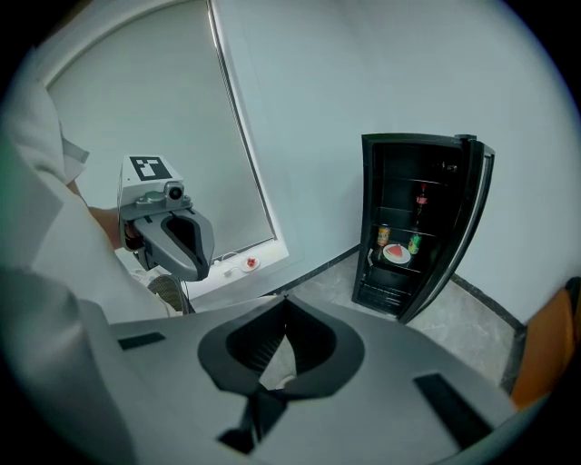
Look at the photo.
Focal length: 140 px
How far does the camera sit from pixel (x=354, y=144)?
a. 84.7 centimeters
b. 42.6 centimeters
a
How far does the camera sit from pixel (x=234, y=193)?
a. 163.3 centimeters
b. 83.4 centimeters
b
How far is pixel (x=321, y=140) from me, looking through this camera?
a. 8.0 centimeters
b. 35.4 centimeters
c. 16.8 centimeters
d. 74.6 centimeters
d
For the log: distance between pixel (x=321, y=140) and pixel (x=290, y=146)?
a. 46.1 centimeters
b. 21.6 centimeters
b
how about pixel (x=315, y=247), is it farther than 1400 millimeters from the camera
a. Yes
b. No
b
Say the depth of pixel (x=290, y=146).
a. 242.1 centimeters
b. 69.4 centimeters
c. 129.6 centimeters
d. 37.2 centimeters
b
